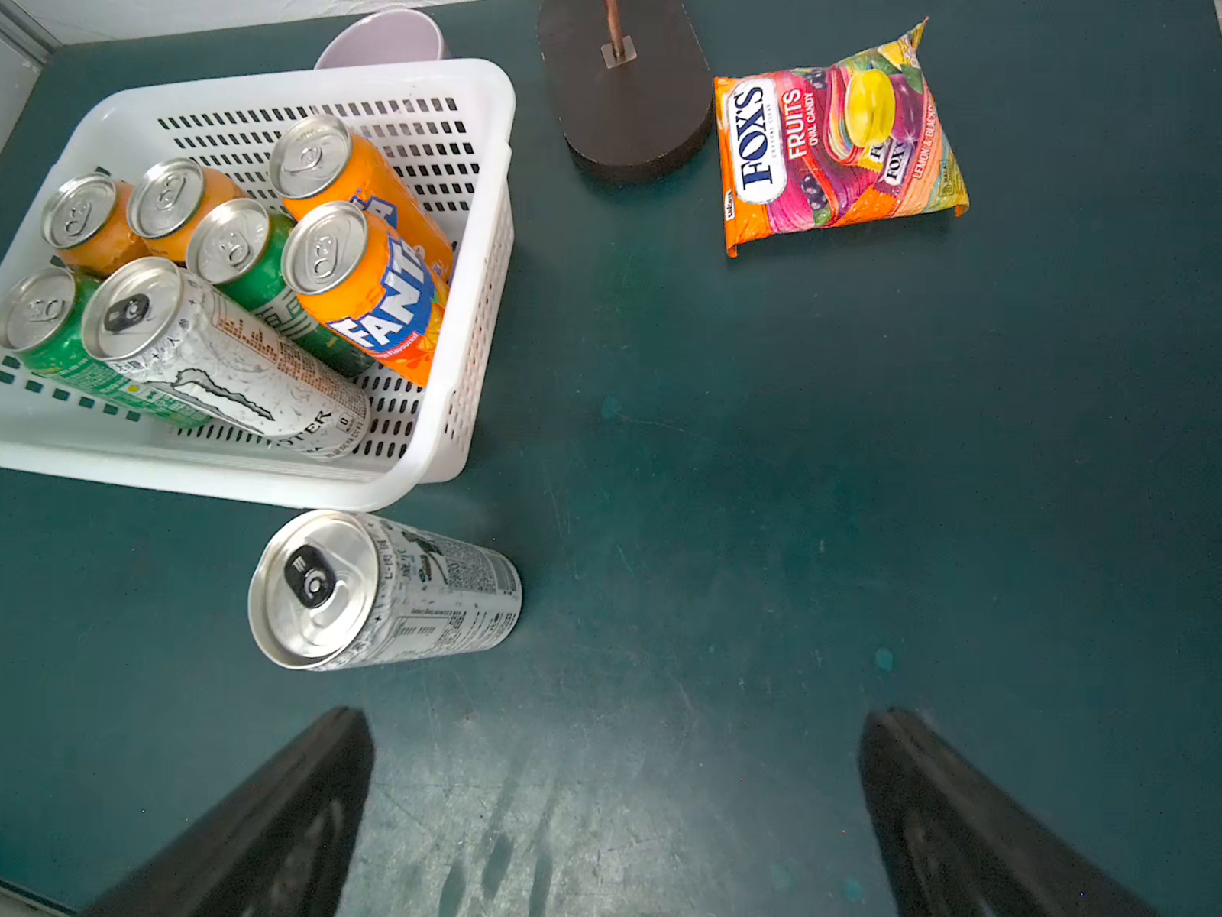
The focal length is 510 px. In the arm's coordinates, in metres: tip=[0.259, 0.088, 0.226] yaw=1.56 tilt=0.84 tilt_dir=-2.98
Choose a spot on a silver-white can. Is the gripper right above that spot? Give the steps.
Silver-white can: pixel (368, 590)
Spot straight below the gripper: (677, 684)
Error right in the image ≈ -0.104 m
Error up in the image ≈ 0.035 m
Image right, in the arm's axes = (cos(yaw), sin(yaw)) = (cos(1.56), sin(1.56)) = (0.011, 1.000)
Image up, in the arm's axes = (-sin(yaw), cos(yaw)) = (-1.000, 0.011)
Move = error right · image right + error up · image up = -0.104 · (0.011, 1.000) + 0.035 · (-1.000, 0.011) = (-0.036, -0.104) m
New position = tip + move = (0.259, 0.088) + (-0.036, -0.104) = (0.223, -0.016) m
Distance to move = √((-0.036)² + (-0.104)²) = 0.110 m
Lined up (within 0.02 m)? 0.110 ≥ 0.02, so no
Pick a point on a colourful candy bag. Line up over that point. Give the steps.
Colourful candy bag: pixel (831, 138)
Spot straight below the gripper: (677, 684)
Error right in the image ≈ 0.120 m
Error up in the image ≈ 0.320 m
Image right, in the arm's axes = (cos(yaw), sin(yaw)) = (cos(1.56), sin(1.56)) = (0.011, 1.000)
Image up, in the arm's axes = (-sin(yaw), cos(yaw)) = (-1.000, 0.011)
Move = error right · image right + error up · image up = 0.120 · (0.011, 1.000) + 0.320 · (-1.000, 0.011) = (-0.319, 0.124) m
New position = tip + move = (0.259, 0.088) + (-0.319, 0.124) = (-0.060, 0.212) m
Distance to move = √((-0.319)² + 0.124²) = 0.342 m
Lined up already (within 0.02 m)? 0.342 ≥ 0.02, so no
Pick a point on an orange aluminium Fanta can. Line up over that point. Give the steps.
Orange aluminium Fanta can: pixel (363, 281)
Spot straight below the gripper: (677, 684)
Error right in the image ≈ -0.153 m
Error up in the image ≈ 0.189 m
Image right, in the arm's axes = (cos(yaw), sin(yaw)) = (cos(1.56), sin(1.56)) = (0.011, 1.000)
Image up, in the arm's axes = (-sin(yaw), cos(yaw)) = (-1.000, 0.011)
Move = error right · image right + error up · image up = -0.153 · (0.011, 1.000) + 0.189 · (-1.000, 0.011) = (-0.191, -0.151) m
New position = tip + move = (0.259, 0.088) + (-0.191, -0.151) = (0.068, -0.063) m
Distance to move = √((-0.191)² + (-0.151)²) = 0.243 m
Lined up already (within 0.02 m)? 0.243 ≥ 0.02, so no
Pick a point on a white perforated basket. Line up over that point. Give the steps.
White perforated basket: pixel (434, 112)
Spot straight below the gripper: (677, 684)
Error right in the image ≈ -0.142 m
Error up in the image ≈ 0.331 m
Image right, in the arm's axes = (cos(yaw), sin(yaw)) = (cos(1.56), sin(1.56)) = (0.011, 1.000)
Image up, in the arm's axes = (-sin(yaw), cos(yaw)) = (-1.000, 0.011)
Move = error right · image right + error up · image up = -0.142 · (0.011, 1.000) + 0.331 · (-1.000, 0.011) = (-0.333, -0.138) m
New position = tip + move = (0.259, 0.088) + (-0.333, -0.138) = (-0.074, -0.050) m
Distance to move = √((-0.333)² + (-0.138)²) = 0.360 m
Lined up already (within 0.02 m)? 0.360 ≥ 0.02, so no
